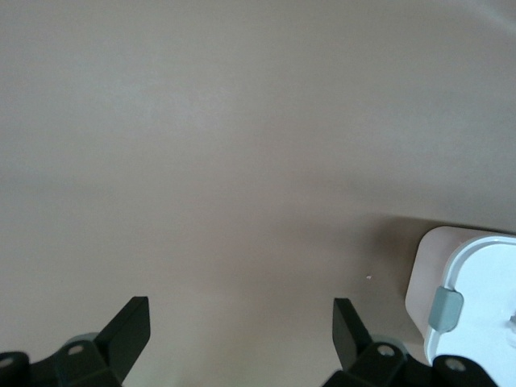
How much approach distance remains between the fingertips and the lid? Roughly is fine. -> 0.28 m
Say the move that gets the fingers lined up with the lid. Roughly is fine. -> 0.32 m to the right, 0.15 m down
